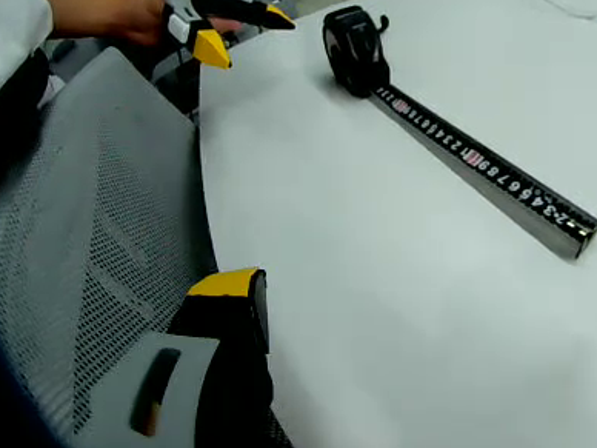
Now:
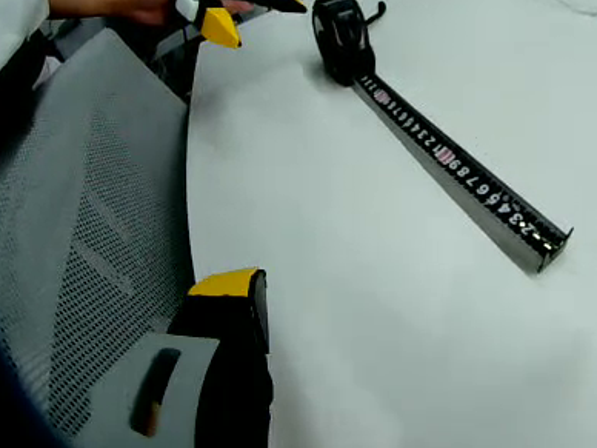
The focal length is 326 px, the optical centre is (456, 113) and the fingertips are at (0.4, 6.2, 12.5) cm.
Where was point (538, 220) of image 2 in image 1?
[571, 209]
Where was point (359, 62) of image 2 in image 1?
[374, 73]
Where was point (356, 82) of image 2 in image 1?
[372, 93]
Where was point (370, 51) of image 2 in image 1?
[383, 63]
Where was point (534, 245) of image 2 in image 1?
[570, 232]
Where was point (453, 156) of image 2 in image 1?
[481, 157]
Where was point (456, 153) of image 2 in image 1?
[484, 154]
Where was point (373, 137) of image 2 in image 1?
[394, 145]
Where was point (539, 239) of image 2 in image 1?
[574, 227]
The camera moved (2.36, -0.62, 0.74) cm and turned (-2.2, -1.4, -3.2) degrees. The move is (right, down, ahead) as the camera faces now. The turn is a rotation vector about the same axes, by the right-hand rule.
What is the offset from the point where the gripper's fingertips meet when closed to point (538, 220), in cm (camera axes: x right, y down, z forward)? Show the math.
Same point in image 1: (571, 209)
Lens distortion: too large to triangulate
Estimated depth ~ 17.6 cm
Right of the camera ~ 4.7 cm
Down from the camera ~ 6.1 cm
Offset = (right, down, depth) - fingertips = (4.7, 6.1, 17.6) - (0.4, 6.2, 12.5) = (4.3, -0.1, 5.1) cm
Would closing now pinch that exact spot? no
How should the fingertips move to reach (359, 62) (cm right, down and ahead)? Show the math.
Same point in image 1: (374, 73)
Lens distortion: small
Corrected for the turn = (374, 73) rotated by (2.2, 1.4, 3.2) degrees = (385, 56)
Shift in x = 385 - 359 = 26 px
Pixels from centre = 385 - 456 = -71 px
Depth = (focal length * move right - pixels from centre * move ahead) / shift = (326 * 2.36 - (-71) * 0.74) / 26 = (769.36 - (-52.54)) / 26 = 821.9 / 26 = 31.6 cm
Right of the camera ~ -9.8 cm
Down from the camera ~ -5.2 cm
Offset = (right, down, depth) - fingertips = (-9.8, -5.2, 31.6) - (0.4, 6.2, 12.5) = (-10.2, -11.4, 19.1) cm
Would closing now pinch that exact spot? no
